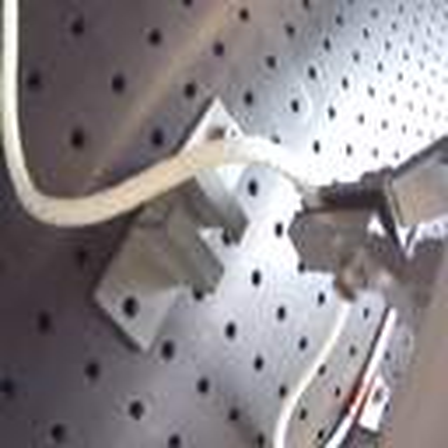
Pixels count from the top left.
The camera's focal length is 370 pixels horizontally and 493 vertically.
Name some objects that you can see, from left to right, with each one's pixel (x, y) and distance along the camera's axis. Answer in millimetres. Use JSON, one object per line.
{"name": "gray metal bracket", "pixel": [166, 250], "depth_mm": 140}
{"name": "white cable", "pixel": [351, 411], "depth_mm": 240}

